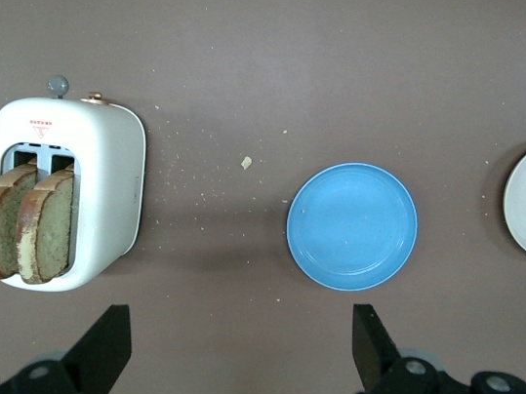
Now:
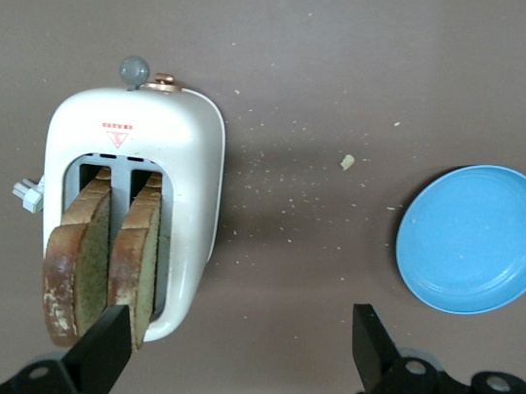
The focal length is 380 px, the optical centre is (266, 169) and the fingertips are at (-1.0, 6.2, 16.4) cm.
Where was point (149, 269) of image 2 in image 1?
[60, 227]
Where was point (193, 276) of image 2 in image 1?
[101, 239]
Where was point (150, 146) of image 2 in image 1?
[65, 137]
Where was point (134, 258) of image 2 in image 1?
[37, 206]
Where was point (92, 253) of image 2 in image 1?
[13, 210]
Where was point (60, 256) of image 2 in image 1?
out of view
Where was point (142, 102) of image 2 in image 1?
[61, 106]
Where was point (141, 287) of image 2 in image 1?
[45, 233]
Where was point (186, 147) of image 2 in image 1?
[92, 138]
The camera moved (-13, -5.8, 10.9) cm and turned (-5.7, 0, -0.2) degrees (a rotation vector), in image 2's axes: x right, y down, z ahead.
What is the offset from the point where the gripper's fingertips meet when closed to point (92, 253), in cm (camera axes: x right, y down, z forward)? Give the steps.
Match in image 1: (13, 210)
Lens distortion: small
Corrected for the turn = (13, 210) rotated by (5.7, 0, 0.2) degrees = (14, 171)
Shift in y = 171 − 253 = -82 px
Pixels from centre = 171 − 169 = 2 px
Depth = (focal length × move down − pixels from centre × move ahead) / shift = (380 × (-5.8) − 2 × 10.9) / (-82) = (-2204 − 21.8) / (-82) = -2225.8 / (-82) = 27.1 cm
Right of the camera ≈ -12.6 cm
Down from the camera ≈ 6.0 cm
From the fingertips = (right, down, depth) − fingertips = (-12.6, 6.0, 27.1) − (-1.0, 6.2, 16.4) = (-11.6, -0.2, 10.7) cm
If I closed now, would that point be between the fingertips? no
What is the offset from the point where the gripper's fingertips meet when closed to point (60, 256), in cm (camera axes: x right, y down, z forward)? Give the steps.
Match in image 1: out of view, so can't triangulate
Depth by eye ≈ 24.1 cm
Right of the camera = (x − centre x) × depth / focal length = (60 − 266) × 24.1 / 380 = -13.1 cm
Down from the camera = (y − centre y) × depth / focal length = (256 − 169) × 24.1 / 380 = 5.5 cm
From the fingertips = (right, down, depth) − fingertips = (-13.1, 5.5, 24.1) − (-1.0, 6.2, 16.4) = (-12.1, -0.7, 7.7) cm
If I closed now, would that point be between the fingertips? no
